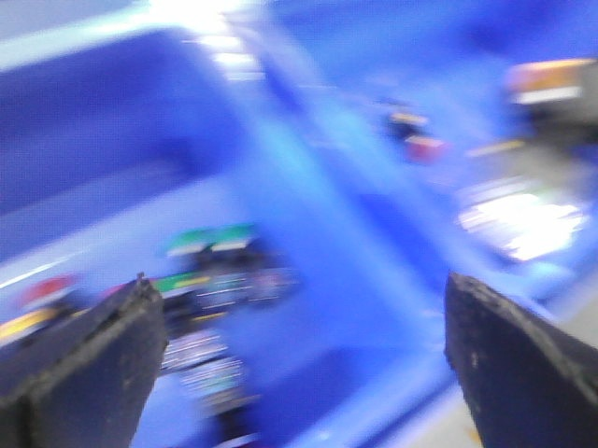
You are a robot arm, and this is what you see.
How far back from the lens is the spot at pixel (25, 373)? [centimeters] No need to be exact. The camera is 7 cm from the spot at pixel (25, 373).
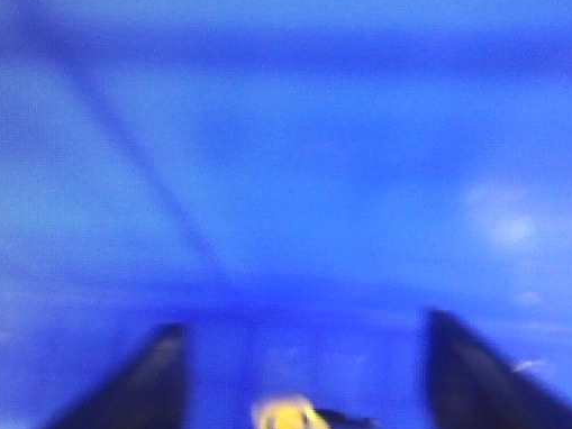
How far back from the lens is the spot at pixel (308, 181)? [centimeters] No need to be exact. The camera is 11 cm from the spot at pixel (308, 181).
